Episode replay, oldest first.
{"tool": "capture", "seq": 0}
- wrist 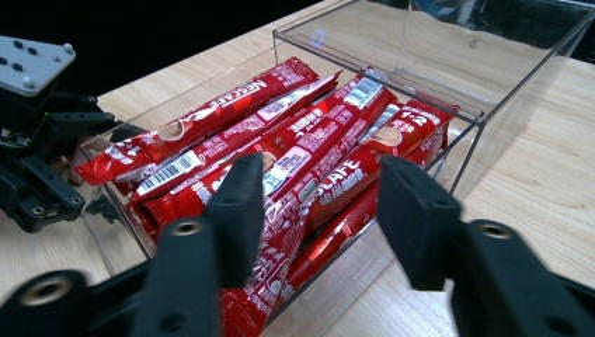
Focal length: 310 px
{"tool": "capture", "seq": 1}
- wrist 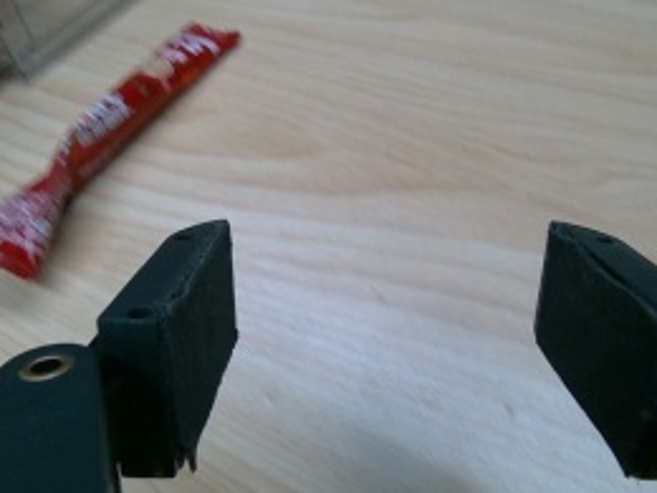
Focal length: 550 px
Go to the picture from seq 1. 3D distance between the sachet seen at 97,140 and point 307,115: 8 cm
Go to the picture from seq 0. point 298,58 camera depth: 21 cm
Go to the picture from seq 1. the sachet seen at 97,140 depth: 19 cm
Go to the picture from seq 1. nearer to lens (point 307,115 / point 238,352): Point 238,352
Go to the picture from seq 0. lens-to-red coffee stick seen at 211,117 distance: 17 cm
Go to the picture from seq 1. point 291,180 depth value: 19 cm
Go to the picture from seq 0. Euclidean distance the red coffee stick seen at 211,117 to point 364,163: 9 cm
